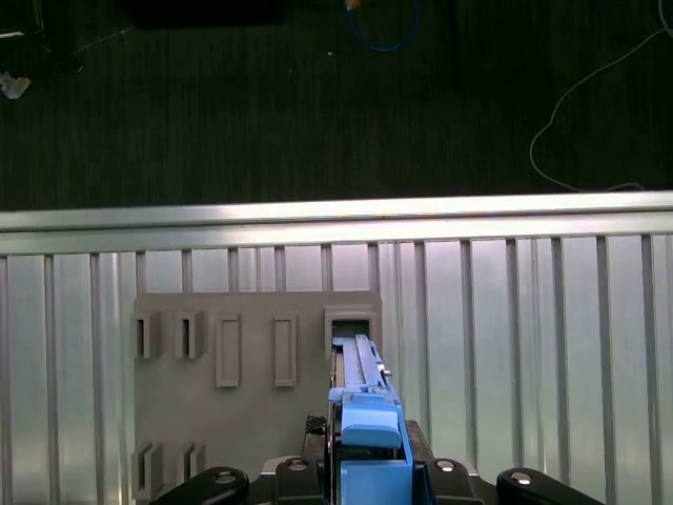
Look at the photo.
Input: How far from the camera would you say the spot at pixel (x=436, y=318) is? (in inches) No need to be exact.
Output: 14
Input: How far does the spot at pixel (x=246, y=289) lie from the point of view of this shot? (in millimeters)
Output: 354
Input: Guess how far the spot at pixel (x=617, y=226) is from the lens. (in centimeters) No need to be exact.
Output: 36
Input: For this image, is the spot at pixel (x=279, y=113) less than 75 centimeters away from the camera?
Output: no
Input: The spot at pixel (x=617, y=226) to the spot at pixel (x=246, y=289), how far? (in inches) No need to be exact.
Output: 13
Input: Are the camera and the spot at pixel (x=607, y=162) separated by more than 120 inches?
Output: no
